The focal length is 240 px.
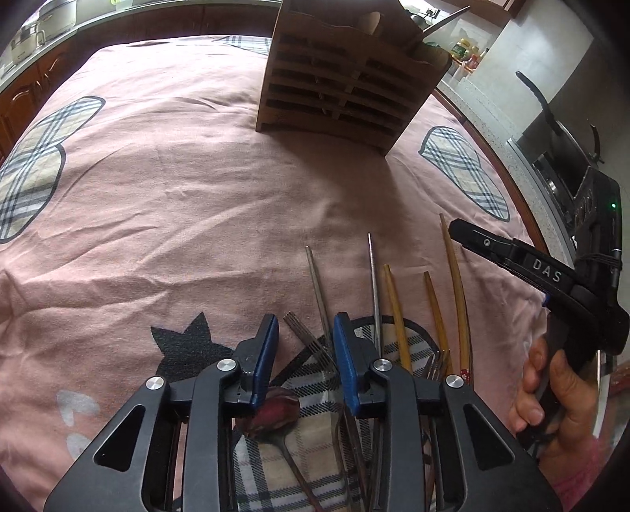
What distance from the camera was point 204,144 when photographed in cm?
16.9

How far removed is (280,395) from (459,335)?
15.0 cm

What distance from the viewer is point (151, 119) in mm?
168

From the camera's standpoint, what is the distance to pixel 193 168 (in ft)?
0.514

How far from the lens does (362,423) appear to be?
117mm

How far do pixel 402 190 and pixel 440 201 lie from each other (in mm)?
56

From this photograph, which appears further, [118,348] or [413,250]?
[413,250]

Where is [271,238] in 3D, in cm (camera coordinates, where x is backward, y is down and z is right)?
(-15.1, -1.3, -2.0)

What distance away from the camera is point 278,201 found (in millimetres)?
165

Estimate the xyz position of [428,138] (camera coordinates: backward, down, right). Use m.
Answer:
(-0.302, -0.184, 0.192)

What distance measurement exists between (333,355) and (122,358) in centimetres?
11.7

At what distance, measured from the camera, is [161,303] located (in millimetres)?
112

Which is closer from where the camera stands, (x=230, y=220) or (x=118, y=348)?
(x=118, y=348)

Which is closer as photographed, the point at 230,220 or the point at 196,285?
the point at 196,285

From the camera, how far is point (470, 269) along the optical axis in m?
0.194

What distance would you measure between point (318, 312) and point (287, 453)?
85mm

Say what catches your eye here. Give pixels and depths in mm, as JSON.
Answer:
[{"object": "pink tablecloth", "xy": [176, 177], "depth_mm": 150}, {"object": "slatted wooden utensil holder", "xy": [347, 78], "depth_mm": 157}, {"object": "fork", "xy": [311, 347], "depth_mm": 129}, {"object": "spoon", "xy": [275, 414], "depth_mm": 94}]

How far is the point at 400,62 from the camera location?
13.7 centimetres
